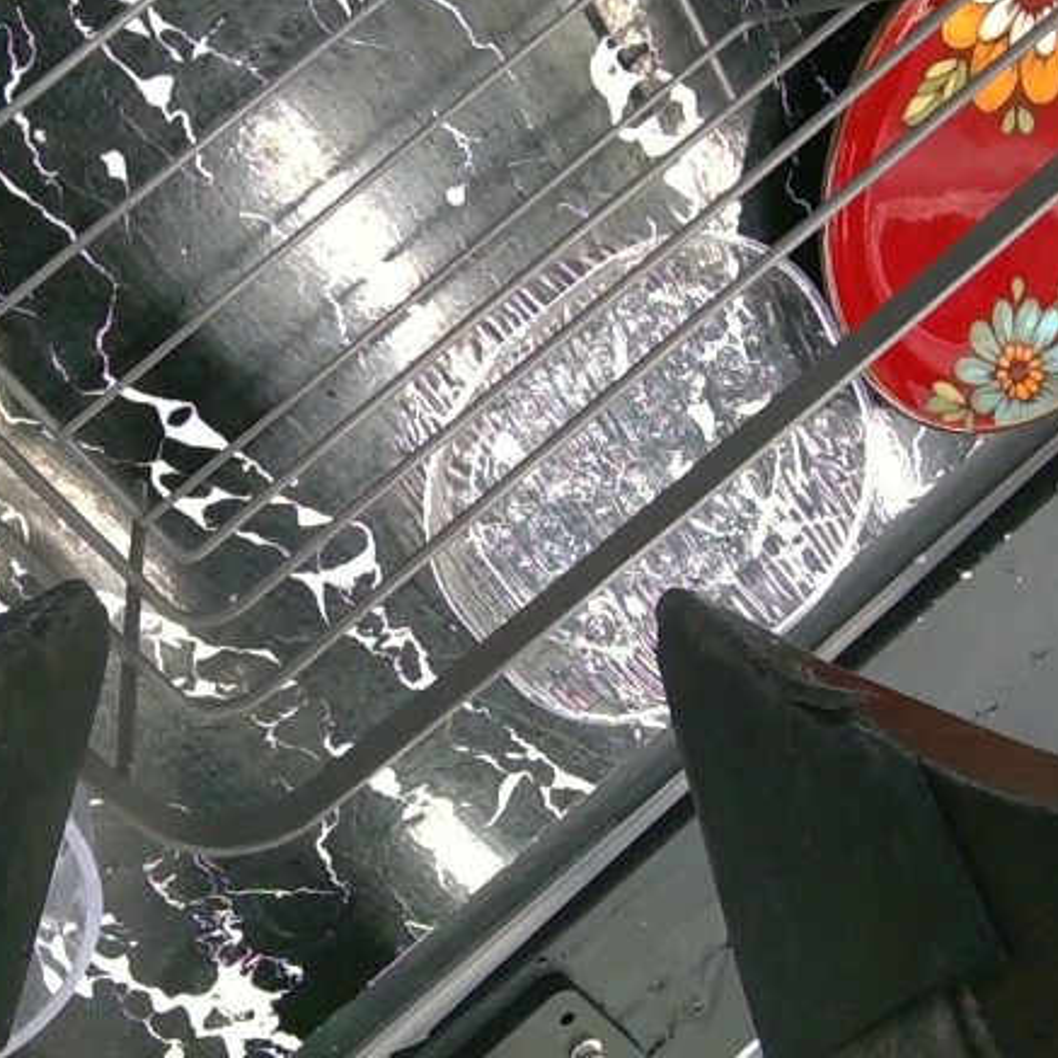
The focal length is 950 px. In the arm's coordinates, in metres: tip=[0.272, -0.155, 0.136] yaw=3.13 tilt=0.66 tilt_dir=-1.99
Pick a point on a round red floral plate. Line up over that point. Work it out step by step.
Round red floral plate: at (1037, 325)
Going straight down, the gripper lands at: (260, 440)
Offset right in the image ≈ 0.269 m
Offset up in the image ≈ 0.028 m
Image right, in the arm's axes = (cos(yaw), sin(yaw)) = (cos(3.13), sin(3.13)) = (-1.000, 0.012)
Image up, in the arm's axes = (-sin(yaw), cos(yaw)) = (-0.012, -1.000)
Move = offset right · image right + offset up · image up = 0.269 · (-1.000, 0.012) + 0.028 · (-0.012, -1.000) = (-0.269, -0.025) m
Goal = tip + move = (0.272, -0.155) + (-0.269, -0.025) = (0.003, -0.180) m
Distance to move = √((-0.269)² + (-0.025)²) = 0.270 m
Lined up to begin with (within 0.02 m)? 0.270 ≥ 0.02, so no
